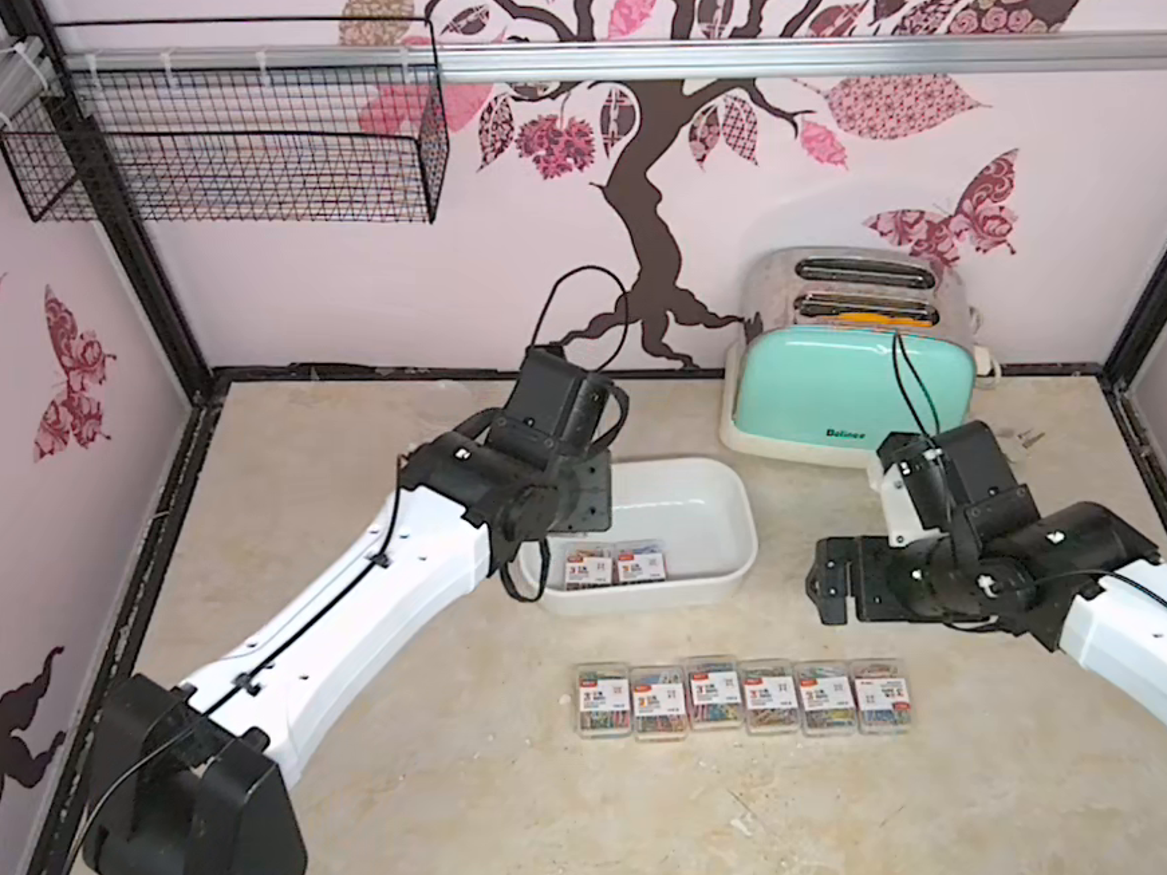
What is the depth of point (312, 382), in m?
1.243
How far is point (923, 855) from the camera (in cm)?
86.0
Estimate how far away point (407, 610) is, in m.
0.537
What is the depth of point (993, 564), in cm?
57.8
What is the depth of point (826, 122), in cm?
102.7
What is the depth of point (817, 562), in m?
0.751
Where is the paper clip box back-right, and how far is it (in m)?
(772, 689), 0.933 m
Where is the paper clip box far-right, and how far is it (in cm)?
(713, 686), 93.3 cm
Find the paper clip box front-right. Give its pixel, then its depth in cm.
(883, 705), 92.8 cm
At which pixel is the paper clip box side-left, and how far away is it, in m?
(661, 693), 0.930 m
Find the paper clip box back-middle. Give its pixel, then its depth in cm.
(828, 688), 93.0 cm
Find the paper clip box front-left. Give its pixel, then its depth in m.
(603, 692), 0.931 m
